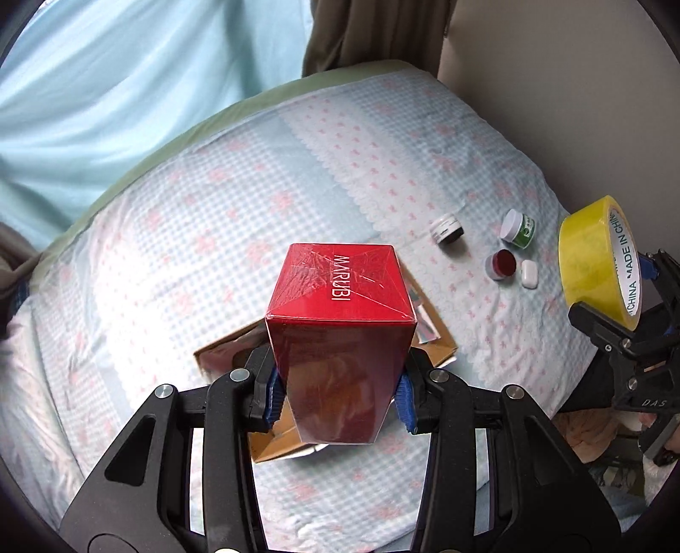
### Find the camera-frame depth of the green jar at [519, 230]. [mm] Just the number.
421

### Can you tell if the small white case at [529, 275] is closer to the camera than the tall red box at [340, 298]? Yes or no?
No

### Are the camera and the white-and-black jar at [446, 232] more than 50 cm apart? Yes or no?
No

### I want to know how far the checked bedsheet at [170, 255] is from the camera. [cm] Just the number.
43.6

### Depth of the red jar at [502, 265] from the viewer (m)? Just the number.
0.419

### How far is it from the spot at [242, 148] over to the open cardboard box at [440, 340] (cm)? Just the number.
54.0

